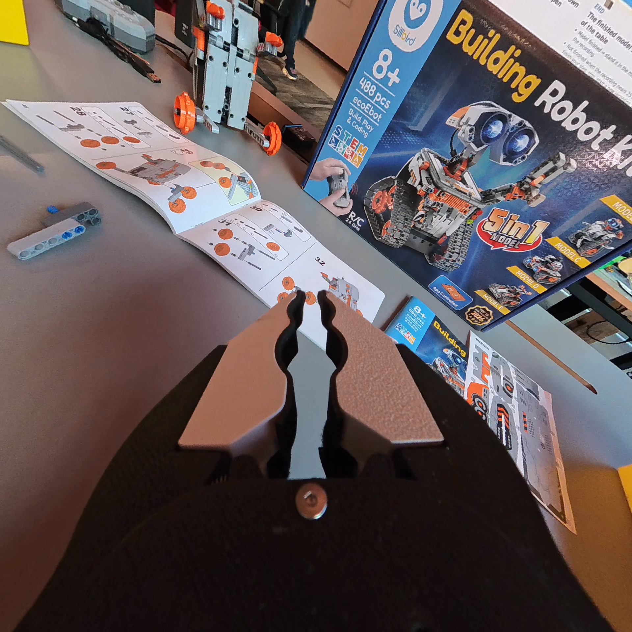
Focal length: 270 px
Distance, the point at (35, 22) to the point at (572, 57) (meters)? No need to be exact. Around 0.62 m, point to point.
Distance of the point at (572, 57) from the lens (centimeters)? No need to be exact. It's 29 cm away.
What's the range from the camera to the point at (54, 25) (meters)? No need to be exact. 0.33 m, roughly.
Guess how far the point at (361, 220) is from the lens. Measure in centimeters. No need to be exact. I'd estimate 35 cm.
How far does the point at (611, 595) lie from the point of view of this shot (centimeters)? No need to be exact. Around 21 cm.
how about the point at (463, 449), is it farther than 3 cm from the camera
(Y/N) Y
